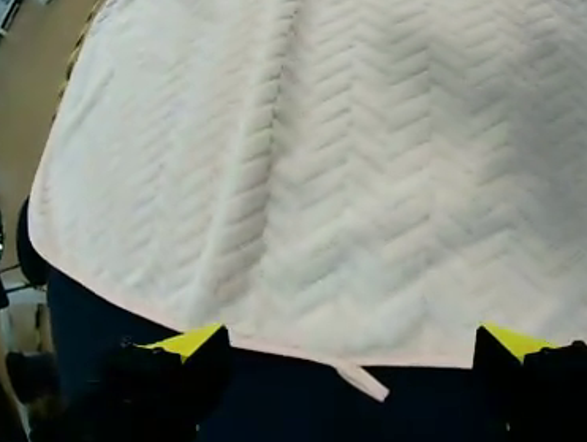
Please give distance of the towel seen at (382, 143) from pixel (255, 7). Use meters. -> 0.154 m
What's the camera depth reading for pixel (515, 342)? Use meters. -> 0.075 m
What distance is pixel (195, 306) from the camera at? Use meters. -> 0.209 m
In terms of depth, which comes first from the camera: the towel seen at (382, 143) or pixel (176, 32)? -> the towel seen at (382, 143)
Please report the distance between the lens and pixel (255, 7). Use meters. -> 0.226 m
